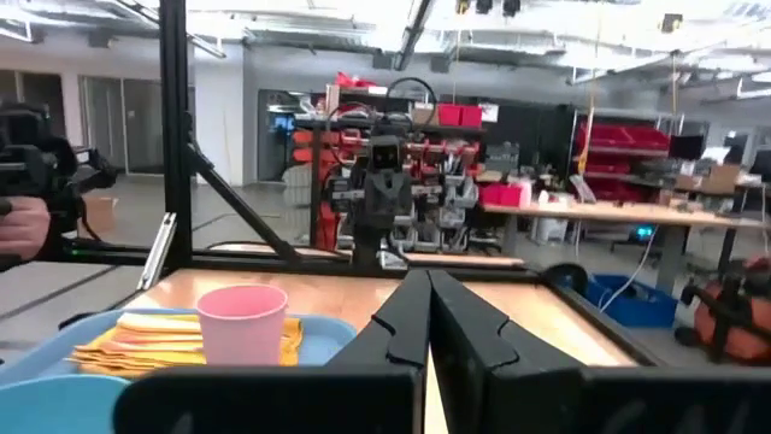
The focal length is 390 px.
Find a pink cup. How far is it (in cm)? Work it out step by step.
Location: (253, 345)
Opposite edges: (200, 324), (282, 324)
Apparent size = 282 - 200 = 82 px
Physical size ~ 6.9 cm
Depth = focal length * physical size / apparent size = 390 * 6.9 / 82 = 32.8 cm
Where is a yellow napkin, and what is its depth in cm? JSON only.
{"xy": [151, 342], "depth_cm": 45.6}
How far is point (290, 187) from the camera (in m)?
2.780
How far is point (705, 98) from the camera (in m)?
4.418
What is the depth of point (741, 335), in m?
2.098
